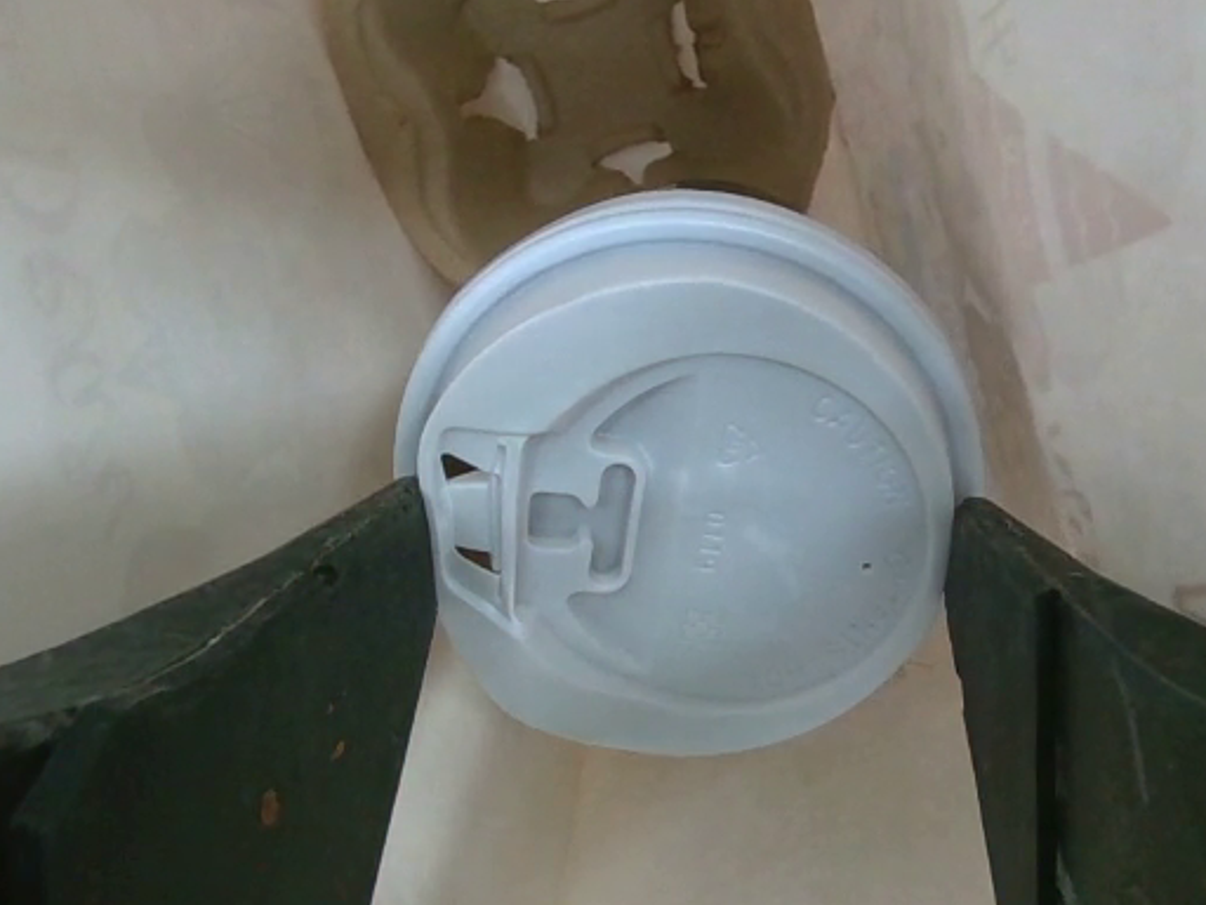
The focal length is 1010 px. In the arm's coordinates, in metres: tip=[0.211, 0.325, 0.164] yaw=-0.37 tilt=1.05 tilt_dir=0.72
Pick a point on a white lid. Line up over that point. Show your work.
White lid: at (688, 451)
Going straight down, the gripper lands at: (691, 507)
Gap right in the picture ≈ -0.009 m
Gap up in the picture ≈ 0.008 m
Picture right, in the arm's axes = (cos(yaw), sin(yaw)) = (cos(-0.37), sin(-0.37)) = (0.932, -0.362)
Picture up, in the arm's axes = (-sin(yaw), cos(yaw)) = (0.362, 0.932)
Move = gap right × picture right + gap up × picture up = -0.009 × (0.932, -0.362) + 0.008 × (0.362, 0.932) = (-0.005, 0.011) m
New position = tip + move = (0.211, 0.325) + (-0.005, 0.011) = (0.206, 0.336) m
Distance to move = √((-0.005)² + 0.011²) = 0.012 m
Already lined up (within 0.02 m)? 0.012 < 0.02, so yes
